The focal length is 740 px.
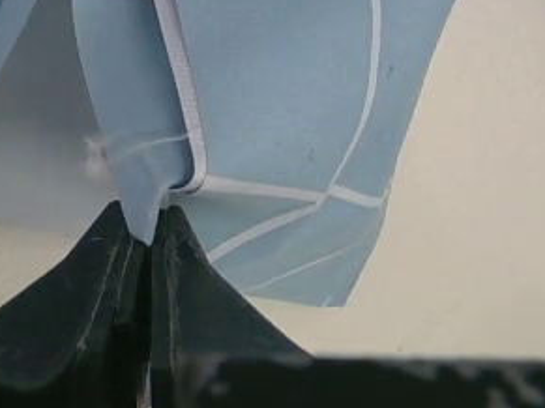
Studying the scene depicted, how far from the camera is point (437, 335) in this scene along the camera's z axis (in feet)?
1.347

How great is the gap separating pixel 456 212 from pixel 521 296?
0.085 metres

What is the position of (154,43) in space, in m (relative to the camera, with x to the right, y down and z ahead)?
(-0.025, -0.034, 0.152)

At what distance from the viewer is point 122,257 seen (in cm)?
10.8

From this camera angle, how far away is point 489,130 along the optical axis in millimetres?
408

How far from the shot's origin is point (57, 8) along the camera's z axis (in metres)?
0.246

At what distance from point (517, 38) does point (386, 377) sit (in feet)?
1.340

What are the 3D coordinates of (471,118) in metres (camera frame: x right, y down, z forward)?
(0.103, -0.046, 0.397)

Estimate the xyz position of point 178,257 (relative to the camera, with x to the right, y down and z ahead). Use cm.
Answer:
(-1.4, 0.8, 10.8)

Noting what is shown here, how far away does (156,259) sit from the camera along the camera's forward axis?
10.8 cm

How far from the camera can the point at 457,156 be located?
1.297 feet

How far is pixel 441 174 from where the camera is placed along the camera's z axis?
1.277 ft

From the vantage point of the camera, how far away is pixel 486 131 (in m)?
0.406

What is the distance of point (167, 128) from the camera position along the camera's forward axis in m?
0.151

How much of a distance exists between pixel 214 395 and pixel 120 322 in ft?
0.201
